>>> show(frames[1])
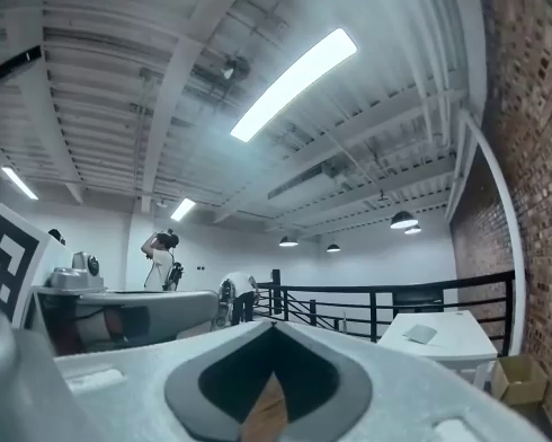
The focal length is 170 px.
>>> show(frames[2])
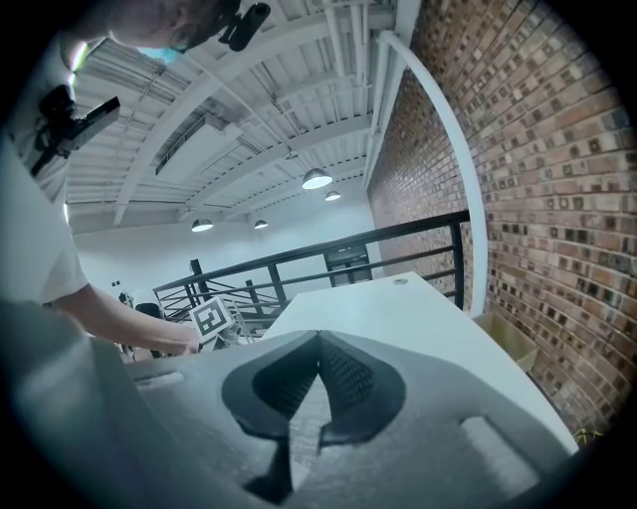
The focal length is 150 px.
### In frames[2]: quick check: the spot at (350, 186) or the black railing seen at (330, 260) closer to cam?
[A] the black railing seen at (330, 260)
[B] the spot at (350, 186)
[B]

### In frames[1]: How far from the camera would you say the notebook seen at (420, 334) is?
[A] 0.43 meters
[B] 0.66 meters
[B]

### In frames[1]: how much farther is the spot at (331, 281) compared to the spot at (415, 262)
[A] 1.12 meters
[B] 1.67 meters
[B]

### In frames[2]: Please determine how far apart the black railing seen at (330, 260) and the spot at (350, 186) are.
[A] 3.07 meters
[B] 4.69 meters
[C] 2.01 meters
[A]

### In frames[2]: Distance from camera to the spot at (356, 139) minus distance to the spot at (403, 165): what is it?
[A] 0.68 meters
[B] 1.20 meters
[B]

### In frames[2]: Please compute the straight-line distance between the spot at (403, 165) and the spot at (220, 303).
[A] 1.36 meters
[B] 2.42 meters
[B]

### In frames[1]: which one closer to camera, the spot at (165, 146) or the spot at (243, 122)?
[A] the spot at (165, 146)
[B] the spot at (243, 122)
[B]

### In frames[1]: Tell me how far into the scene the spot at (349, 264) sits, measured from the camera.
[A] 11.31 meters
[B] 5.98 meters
[B]

